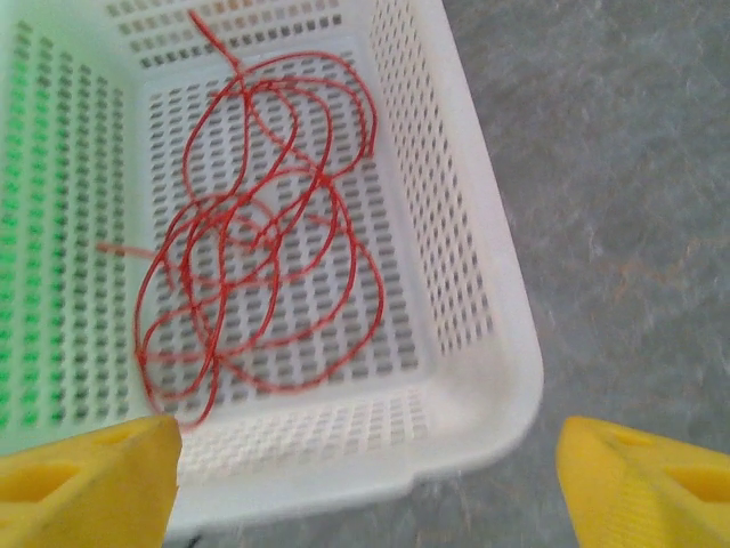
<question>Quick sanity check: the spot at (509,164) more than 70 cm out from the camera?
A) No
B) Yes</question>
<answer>A)</answer>
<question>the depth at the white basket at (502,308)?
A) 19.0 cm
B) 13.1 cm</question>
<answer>A)</answer>
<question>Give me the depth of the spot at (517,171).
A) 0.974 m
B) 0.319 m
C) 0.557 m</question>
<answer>B)</answer>
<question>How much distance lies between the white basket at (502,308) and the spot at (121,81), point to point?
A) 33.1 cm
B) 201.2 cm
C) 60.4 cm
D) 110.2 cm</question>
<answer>A)</answer>
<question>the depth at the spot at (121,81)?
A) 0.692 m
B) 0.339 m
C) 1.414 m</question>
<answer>B)</answer>
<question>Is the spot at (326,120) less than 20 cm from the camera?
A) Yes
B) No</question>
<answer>B)</answer>
